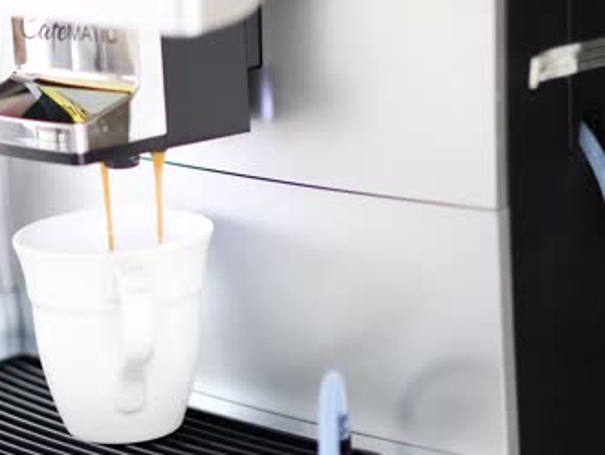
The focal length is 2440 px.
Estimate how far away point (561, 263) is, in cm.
97.7
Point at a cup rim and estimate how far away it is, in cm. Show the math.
Location: (118, 252)
Edges: (13, 241), (213, 230)
Apparent size = sqrt((213 - 13)^2 + (241 - 230)^2) = 200 px
Real size: about 8.1 cm
Distance from the camera = focal length * real size / apparent size = 2440 * 8.1 / 200 = 98.8 cm
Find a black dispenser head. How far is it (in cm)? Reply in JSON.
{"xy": [110, 92], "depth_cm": 96.1}
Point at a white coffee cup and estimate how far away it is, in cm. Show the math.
Location: (116, 318)
Edges: (114, 208), (125, 441)
Apparent size = sqrt((125 - 114)^2 + (441 - 208)^2) = 233 px
Real size: about 9.3 cm
Distance from the camera = focal length * real size / apparent size = 2440 * 9.3 / 233 = 97.4 cm
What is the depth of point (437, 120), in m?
0.950
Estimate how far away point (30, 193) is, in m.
1.143
